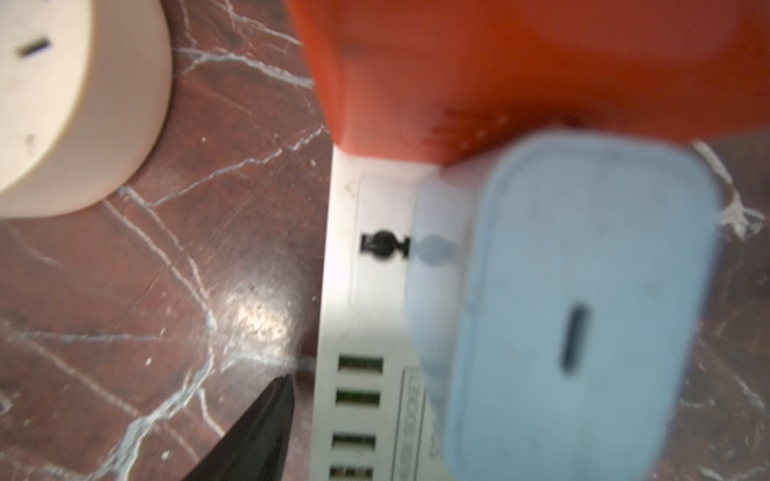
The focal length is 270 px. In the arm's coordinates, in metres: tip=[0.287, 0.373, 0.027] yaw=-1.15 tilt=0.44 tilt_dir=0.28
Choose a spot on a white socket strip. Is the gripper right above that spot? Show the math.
White socket strip: pixel (375, 439)
Where the gripper would land: (380, 391)
Offset right in the image: about -0.003 m
Offset up in the image: about -0.004 m
Image right, in the arm's axes = (cos(yaw), sin(yaw)) = (cos(-1.15), sin(-1.15)) = (0.408, -0.913)
Image up, in the arm's axes = (-sin(yaw), cos(yaw)) = (0.913, 0.408)
Move = offset right * image right + offset up * image up = -0.003 * (0.408, -0.913) + (-0.004) * (0.913, 0.408) = (-0.005, 0.001) m
New position = tip + move = (0.287, 0.373) + (-0.005, 0.001) = (0.282, 0.374) m
Distance to move = sqrt((-0.005)^2 + 0.001^2) = 0.005 m
Lined up (within 0.02 m)? 0.005 < 0.02, so yes
